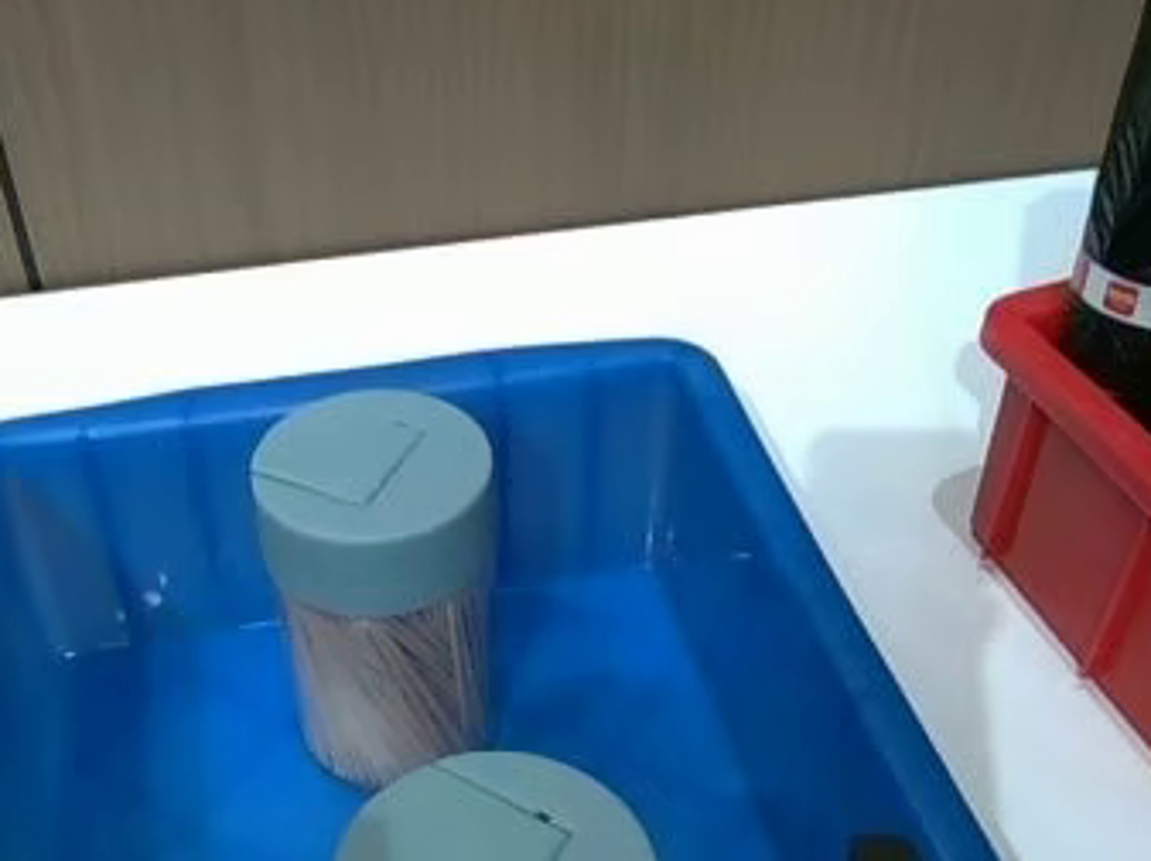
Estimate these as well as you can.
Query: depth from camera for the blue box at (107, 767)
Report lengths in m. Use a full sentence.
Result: The blue box at (107, 767) is at a depth of 0.308 meters.
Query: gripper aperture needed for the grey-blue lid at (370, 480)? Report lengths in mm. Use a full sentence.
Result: The real-world width of the grey-blue lid at (370, 480) is close to 45 millimeters.
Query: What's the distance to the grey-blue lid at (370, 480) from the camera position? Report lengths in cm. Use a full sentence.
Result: The grey-blue lid at (370, 480) has a depth from the camera of 26.4 centimeters.
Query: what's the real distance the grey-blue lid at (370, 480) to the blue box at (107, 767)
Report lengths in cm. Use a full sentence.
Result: The distance separating the grey-blue lid at (370, 480) and the blue box at (107, 767) is roughly 10.3 centimeters.
